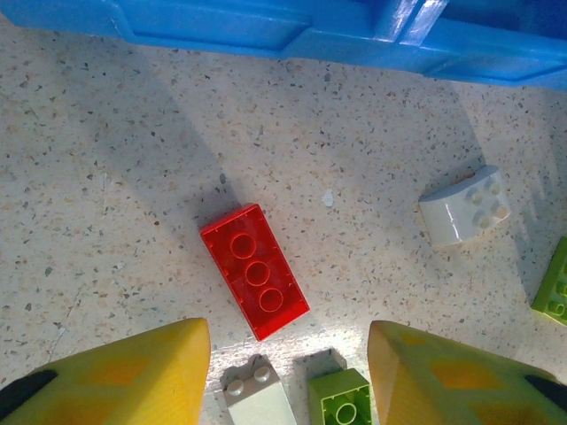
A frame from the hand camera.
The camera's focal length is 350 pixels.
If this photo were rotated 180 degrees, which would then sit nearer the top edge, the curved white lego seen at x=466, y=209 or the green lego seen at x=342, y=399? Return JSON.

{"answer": "the green lego"}

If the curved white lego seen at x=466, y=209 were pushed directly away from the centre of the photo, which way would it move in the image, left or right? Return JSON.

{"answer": "right"}

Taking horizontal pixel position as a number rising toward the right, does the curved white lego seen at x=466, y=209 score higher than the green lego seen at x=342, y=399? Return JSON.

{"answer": "yes"}

